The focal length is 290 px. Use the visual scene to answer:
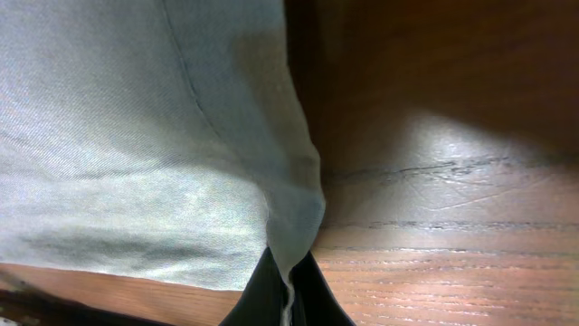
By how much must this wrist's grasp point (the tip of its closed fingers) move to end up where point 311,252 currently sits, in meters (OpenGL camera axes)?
(0.008, 0.006, 0.003)

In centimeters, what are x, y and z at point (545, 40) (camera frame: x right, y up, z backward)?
(3.5, 1.6, -3.9)

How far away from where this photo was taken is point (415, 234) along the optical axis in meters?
0.072

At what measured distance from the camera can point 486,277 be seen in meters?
0.075

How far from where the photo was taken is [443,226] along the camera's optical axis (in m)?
0.068

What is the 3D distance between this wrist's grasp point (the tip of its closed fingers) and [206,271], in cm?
4.5

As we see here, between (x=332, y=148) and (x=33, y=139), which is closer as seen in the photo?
(x=332, y=148)

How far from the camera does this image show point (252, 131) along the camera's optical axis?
2.56 inches

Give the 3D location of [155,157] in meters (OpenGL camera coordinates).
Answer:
(-0.036, 0.001, -0.081)

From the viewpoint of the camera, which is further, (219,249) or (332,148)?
(219,249)

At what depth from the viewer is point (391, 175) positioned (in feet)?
0.204

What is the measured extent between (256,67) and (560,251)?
74 mm

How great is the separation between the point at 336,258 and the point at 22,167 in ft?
0.388

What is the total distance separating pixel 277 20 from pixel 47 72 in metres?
0.061

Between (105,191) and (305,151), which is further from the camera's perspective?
(105,191)

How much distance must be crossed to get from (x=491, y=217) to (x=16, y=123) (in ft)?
0.428

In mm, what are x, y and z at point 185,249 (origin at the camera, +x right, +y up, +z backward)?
(-40, -34, -115)

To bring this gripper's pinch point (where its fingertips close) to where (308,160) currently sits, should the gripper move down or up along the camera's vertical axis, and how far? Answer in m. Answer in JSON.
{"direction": "up", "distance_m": 0.035}

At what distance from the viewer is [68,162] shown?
0.095m

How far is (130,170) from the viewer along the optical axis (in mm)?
89

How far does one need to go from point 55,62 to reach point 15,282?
407 mm

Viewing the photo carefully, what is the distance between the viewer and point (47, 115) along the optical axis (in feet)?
0.267

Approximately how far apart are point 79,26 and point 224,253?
80 mm

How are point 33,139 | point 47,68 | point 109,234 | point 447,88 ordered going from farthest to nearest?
point 109,234 > point 33,139 > point 47,68 > point 447,88

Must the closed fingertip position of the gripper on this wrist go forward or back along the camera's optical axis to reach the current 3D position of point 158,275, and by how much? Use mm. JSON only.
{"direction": "forward", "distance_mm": 52}

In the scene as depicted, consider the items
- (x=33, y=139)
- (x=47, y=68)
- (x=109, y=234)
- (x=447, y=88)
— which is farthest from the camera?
(x=109, y=234)

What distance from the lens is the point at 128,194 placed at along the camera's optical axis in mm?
99
